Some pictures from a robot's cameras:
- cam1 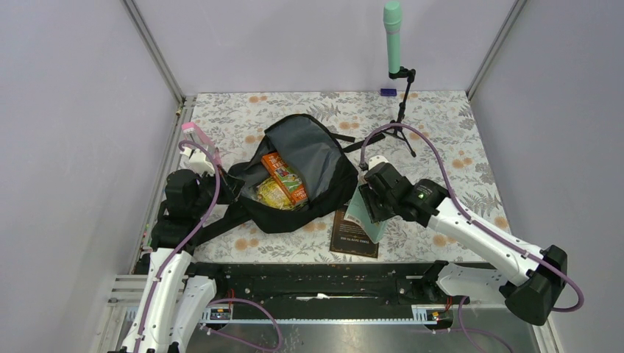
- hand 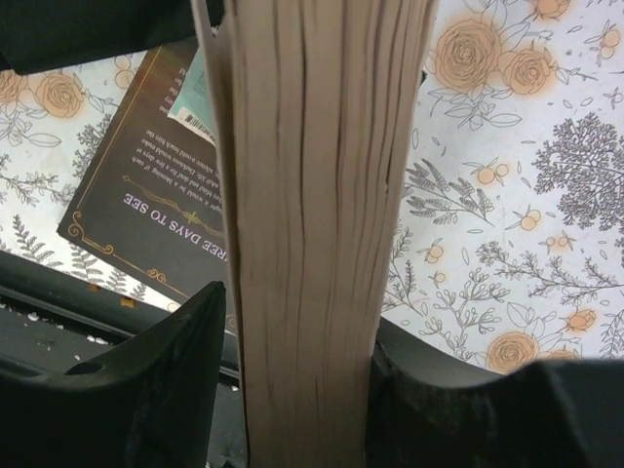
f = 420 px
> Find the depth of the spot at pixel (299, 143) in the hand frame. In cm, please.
7.4 cm
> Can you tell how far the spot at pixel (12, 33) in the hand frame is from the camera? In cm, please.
17.2 cm
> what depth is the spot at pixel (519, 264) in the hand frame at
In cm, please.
31.2 cm
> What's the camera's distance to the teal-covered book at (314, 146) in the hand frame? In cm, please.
7.4 cm
